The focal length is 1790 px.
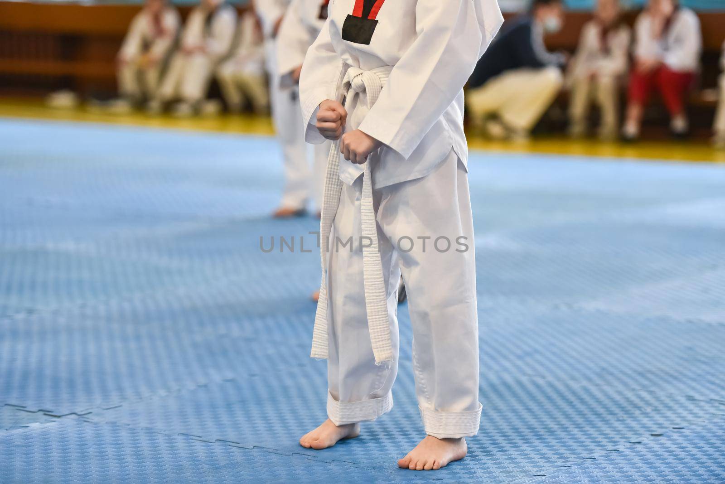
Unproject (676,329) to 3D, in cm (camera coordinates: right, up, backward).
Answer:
(96, -27, -546)

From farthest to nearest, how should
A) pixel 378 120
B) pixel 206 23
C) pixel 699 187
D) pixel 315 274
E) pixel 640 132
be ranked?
pixel 206 23, pixel 640 132, pixel 699 187, pixel 315 274, pixel 378 120

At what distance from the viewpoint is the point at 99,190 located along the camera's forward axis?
1051 centimetres

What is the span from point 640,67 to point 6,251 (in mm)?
9964

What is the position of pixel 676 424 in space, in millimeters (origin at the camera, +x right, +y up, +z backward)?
(699, -407, -3984)

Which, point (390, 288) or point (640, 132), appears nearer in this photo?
point (390, 288)

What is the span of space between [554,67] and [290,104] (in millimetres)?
8235

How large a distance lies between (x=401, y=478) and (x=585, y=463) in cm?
40

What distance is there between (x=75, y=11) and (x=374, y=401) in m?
22.1

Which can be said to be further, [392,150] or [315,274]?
[315,274]

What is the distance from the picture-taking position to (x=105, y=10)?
25031 mm

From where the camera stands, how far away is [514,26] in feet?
52.0

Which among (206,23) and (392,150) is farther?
(206,23)

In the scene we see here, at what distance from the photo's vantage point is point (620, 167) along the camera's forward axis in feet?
41.7

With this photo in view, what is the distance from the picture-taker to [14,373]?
15.1 ft

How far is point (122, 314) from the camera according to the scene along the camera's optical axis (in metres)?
5.73

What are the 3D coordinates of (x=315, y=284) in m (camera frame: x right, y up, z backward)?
(-0.17, -0.16, -6.51)

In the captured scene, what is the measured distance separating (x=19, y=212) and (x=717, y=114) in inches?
364

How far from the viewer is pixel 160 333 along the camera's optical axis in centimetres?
534

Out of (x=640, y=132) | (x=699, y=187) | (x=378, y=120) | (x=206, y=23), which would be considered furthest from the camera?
(x=206, y=23)

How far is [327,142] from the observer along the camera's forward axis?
6.23 metres

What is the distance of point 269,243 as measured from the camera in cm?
782

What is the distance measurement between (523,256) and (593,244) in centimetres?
53
